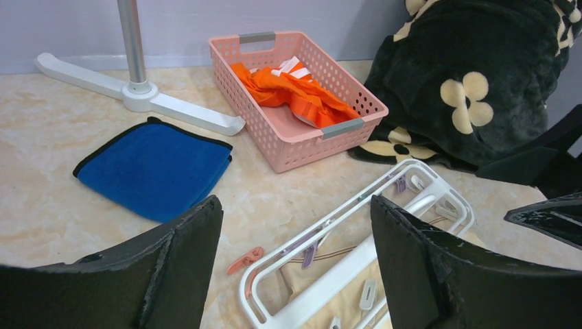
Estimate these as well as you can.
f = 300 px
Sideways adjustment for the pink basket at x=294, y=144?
0.3 cm to the left
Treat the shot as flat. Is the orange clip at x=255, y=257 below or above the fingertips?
below
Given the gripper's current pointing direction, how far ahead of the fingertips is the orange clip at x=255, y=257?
6.5 cm
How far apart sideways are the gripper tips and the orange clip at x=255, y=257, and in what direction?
4.9 cm to the left
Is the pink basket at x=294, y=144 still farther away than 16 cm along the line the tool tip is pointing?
yes
